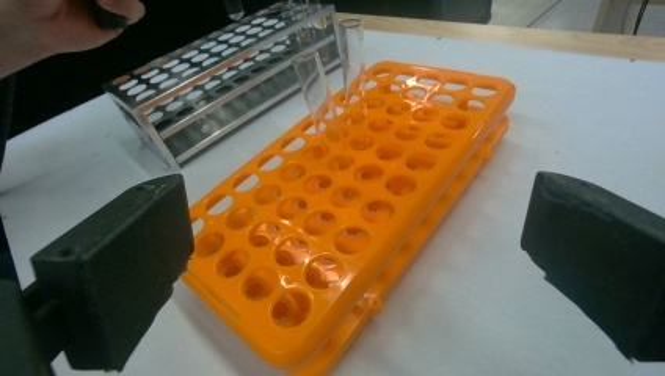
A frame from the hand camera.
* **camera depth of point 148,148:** 37.5 cm
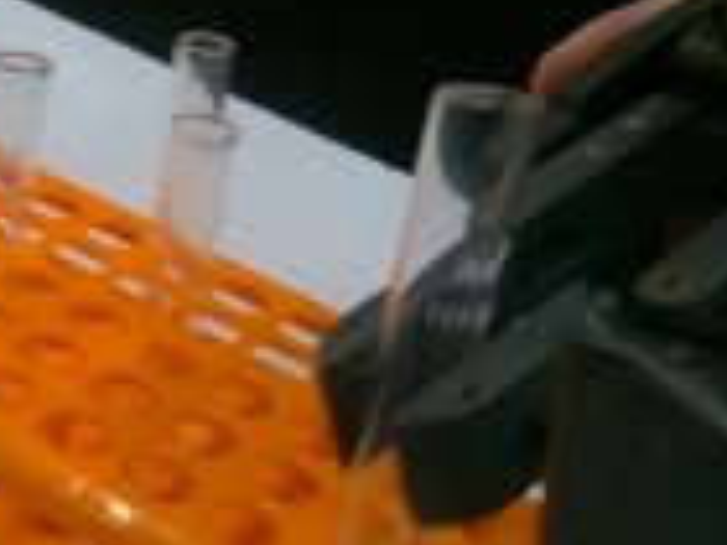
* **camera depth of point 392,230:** 51.1 cm
